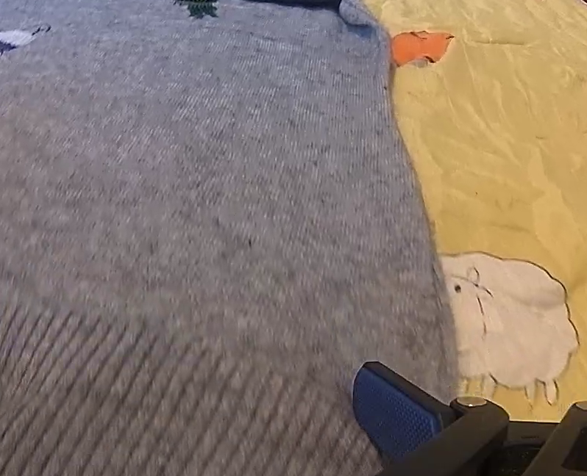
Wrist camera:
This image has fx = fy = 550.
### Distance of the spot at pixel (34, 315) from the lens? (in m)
0.144

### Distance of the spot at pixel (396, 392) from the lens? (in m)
0.114

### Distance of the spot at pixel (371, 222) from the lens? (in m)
0.205

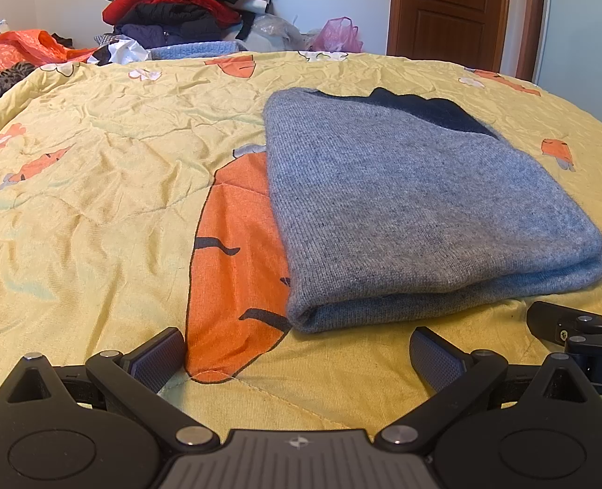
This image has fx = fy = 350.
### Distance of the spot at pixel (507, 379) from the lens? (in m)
0.079

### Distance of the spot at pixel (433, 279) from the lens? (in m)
0.146

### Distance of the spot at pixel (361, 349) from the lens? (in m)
0.144

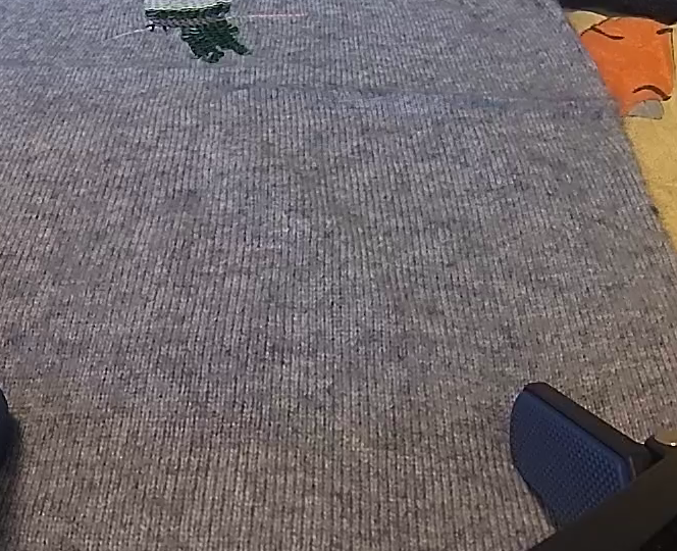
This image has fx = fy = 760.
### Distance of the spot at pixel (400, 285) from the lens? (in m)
0.172

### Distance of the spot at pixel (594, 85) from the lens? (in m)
0.238

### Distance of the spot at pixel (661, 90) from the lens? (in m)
0.251

